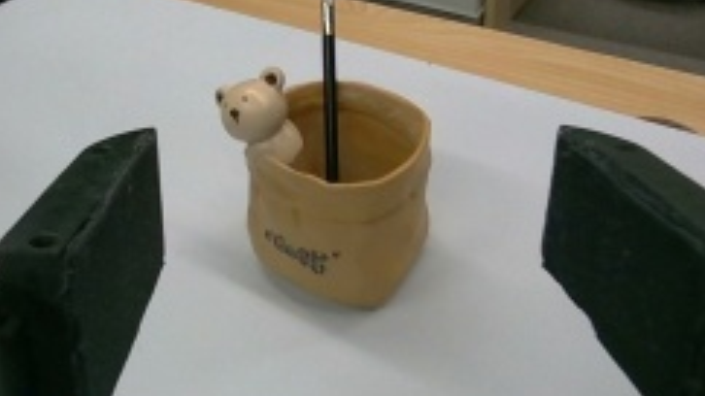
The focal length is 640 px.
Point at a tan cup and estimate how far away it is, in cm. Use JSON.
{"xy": [336, 234], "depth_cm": 25.2}
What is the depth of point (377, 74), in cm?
43.2
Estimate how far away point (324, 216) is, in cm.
24.7
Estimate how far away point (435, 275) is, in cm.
29.4
